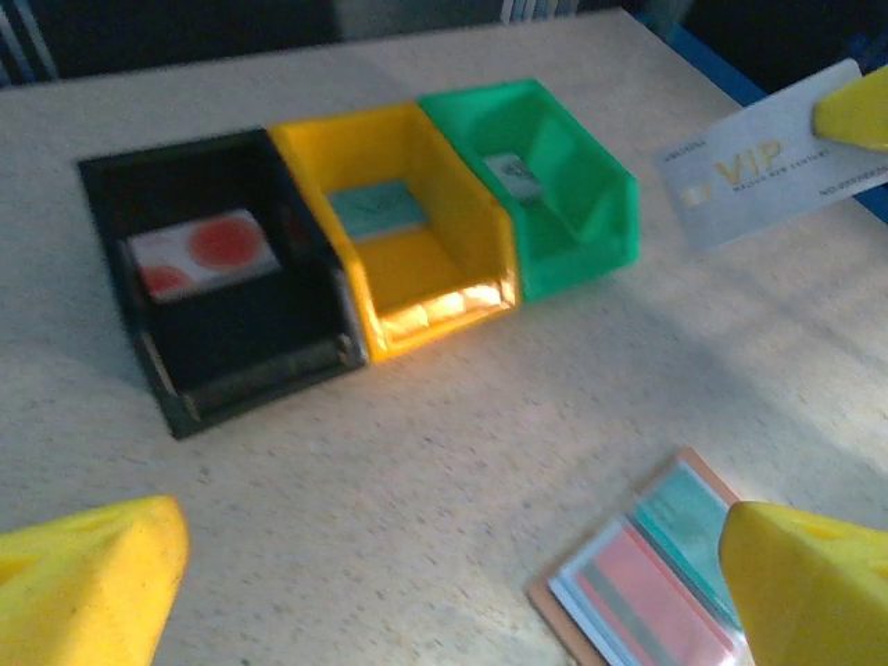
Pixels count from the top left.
1. If the pale card seen at (756, 174) were put where the bluish card seen at (378, 208) is and the bluish card seen at (378, 208) where the pale card seen at (756, 174) is, would the bluish card seen at (378, 208) be moving toward the camera?
1: yes
2: no
1
2. If the gripper moved left, as seen from its wrist camera, would that carry it toward the pale card seen at (756, 174)?
1: no
2: yes
1
3. Loading items starting from the right side of the image, is the pale card seen at (756, 174) loaded before or after the bluish card seen at (378, 208)?
1: before
2: after
1
4. Swiping the bluish card seen at (378, 208) away from the gripper: right or left, from the camera's view?
1: right
2: left
2
